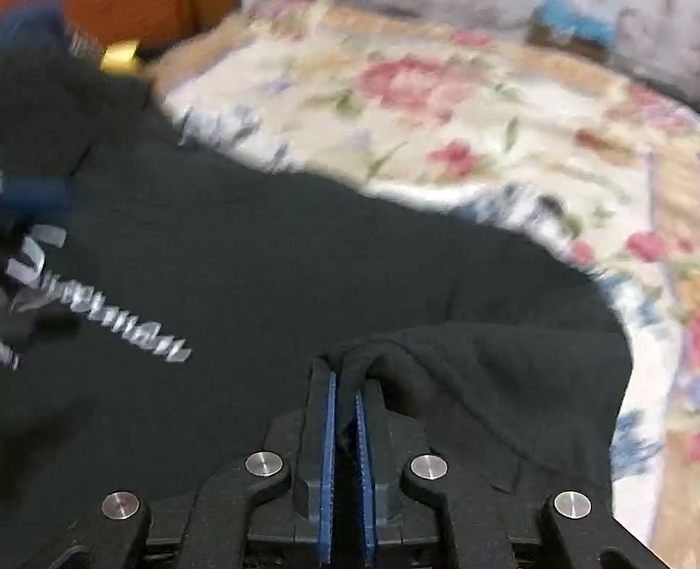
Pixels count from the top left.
Point to the shirt. It may not be in the frame, in which case answer 'None'.
Answer: <202, 251>
Where in the image can you see the bed? It may not be in the frame, in which case answer 'None'.
Answer: <465, 108>
